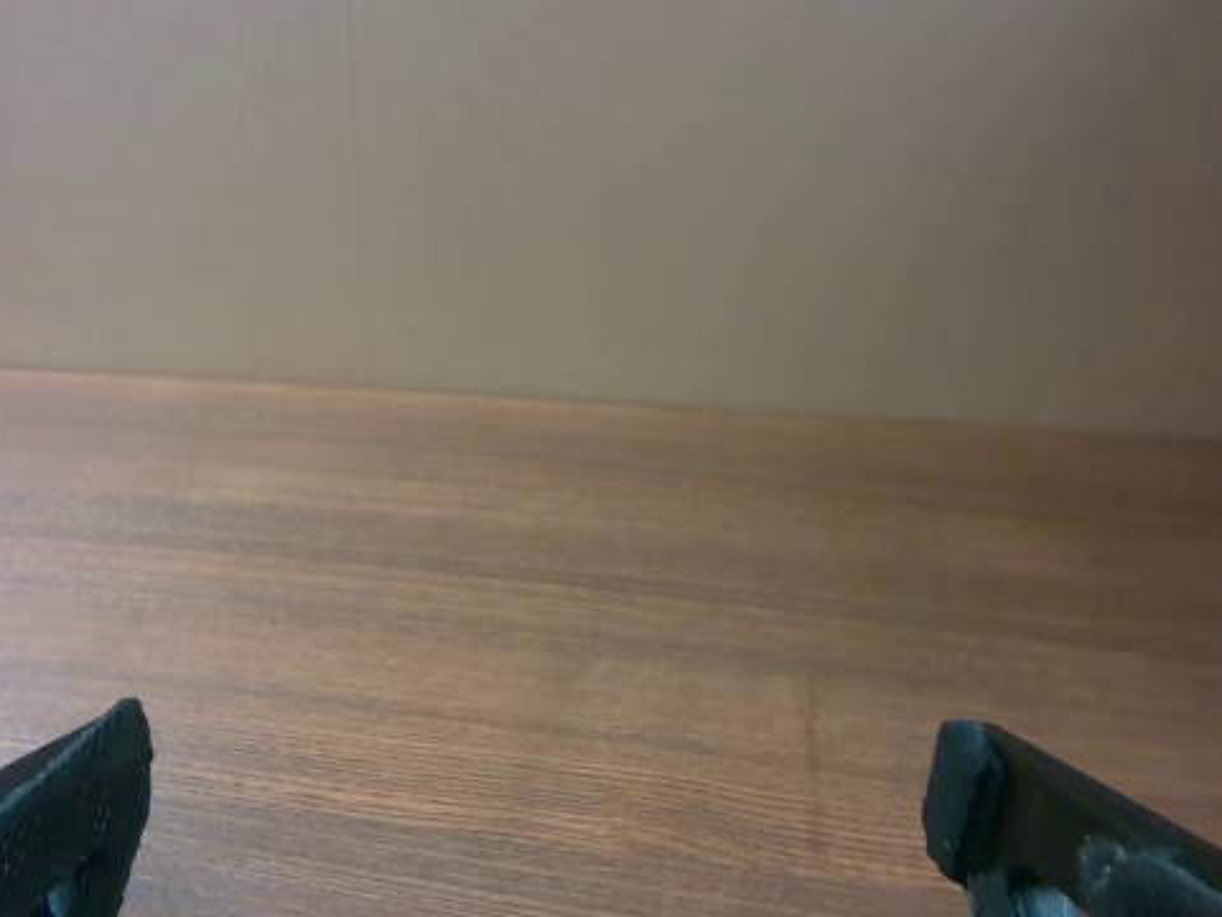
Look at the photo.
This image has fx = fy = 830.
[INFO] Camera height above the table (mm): 258
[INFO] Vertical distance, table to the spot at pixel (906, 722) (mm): 0
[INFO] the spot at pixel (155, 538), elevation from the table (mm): 0
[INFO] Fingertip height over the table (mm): 182
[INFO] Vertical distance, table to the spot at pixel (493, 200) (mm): 146
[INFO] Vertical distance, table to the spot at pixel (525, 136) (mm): 188
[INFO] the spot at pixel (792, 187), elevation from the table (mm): 160
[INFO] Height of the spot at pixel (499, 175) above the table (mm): 163
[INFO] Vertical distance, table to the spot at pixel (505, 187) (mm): 155
